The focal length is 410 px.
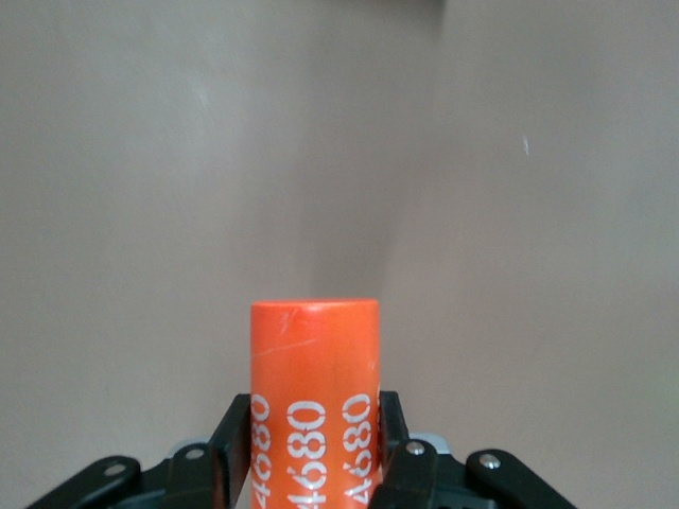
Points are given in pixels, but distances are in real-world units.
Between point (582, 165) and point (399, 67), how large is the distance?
0.161 meters

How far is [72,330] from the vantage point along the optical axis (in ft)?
0.770

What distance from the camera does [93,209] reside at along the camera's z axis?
23.8cm

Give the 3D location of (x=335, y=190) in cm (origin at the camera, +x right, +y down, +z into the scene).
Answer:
(-0.5, -4.5, 27.0)

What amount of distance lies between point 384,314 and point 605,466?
217mm

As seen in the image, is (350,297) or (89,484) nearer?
(89,484)

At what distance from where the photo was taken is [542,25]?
12.06 inches

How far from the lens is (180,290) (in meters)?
0.248

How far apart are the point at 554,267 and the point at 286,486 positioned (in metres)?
0.261

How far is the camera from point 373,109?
27.6 centimetres

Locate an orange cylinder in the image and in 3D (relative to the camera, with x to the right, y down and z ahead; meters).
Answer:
(315, 349), at (-0.008, 0.028, 0.127)

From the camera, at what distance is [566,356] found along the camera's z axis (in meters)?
0.308

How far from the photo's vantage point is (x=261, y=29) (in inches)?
10.24

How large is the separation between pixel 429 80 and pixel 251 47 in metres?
0.121

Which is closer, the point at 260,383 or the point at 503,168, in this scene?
the point at 260,383

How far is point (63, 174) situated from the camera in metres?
0.234

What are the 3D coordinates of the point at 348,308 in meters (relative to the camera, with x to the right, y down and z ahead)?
(0.002, 0.016, 0.134)

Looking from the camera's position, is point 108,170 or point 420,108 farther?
point 420,108
